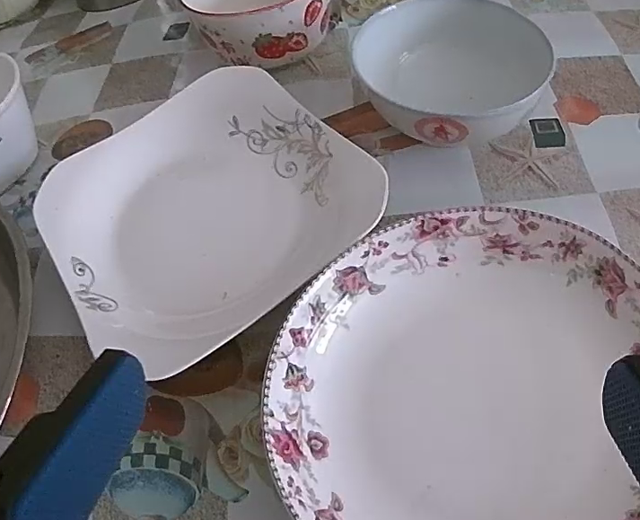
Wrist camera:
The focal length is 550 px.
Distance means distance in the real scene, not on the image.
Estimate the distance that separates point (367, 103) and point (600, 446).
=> 0.25 m
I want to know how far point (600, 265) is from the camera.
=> 0.23 m
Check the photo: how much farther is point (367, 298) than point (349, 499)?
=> 0.05 m
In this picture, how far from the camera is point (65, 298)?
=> 0.30 m
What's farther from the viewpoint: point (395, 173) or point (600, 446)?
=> Point (395, 173)
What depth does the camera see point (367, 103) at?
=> 0.35 m
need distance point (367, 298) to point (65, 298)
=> 0.18 m
